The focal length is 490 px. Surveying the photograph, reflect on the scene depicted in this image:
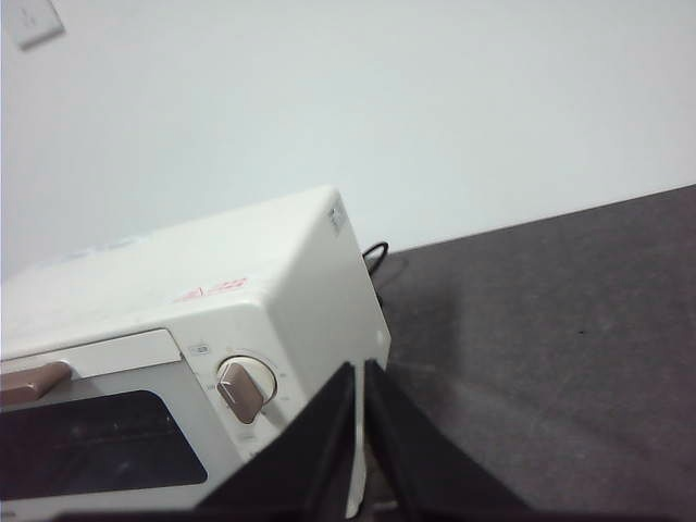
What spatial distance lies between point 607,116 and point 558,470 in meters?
0.484

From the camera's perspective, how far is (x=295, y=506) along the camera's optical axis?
0.067 metres

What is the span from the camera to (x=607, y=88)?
62.9 cm

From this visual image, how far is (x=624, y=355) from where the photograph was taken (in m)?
0.430

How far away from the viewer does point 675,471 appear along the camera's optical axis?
0.322 metres

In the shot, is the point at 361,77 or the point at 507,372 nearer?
the point at 507,372

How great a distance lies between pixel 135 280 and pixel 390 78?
446 millimetres

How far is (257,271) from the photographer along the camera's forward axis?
0.302 metres

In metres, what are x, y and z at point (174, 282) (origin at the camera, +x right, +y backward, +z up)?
(-0.124, -0.334, -0.015)

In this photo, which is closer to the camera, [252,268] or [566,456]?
[252,268]

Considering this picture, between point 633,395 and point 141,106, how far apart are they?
716 mm

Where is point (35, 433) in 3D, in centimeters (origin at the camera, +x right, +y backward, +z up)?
(-23.6, -36.1, -12.8)

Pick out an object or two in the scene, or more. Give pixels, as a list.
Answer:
- black cable (375, 258)

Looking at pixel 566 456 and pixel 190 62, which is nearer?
pixel 566 456

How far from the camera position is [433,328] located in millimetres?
561

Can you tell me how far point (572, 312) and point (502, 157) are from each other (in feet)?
0.883

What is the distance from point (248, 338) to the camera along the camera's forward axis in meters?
0.278

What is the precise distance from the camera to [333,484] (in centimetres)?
8.7
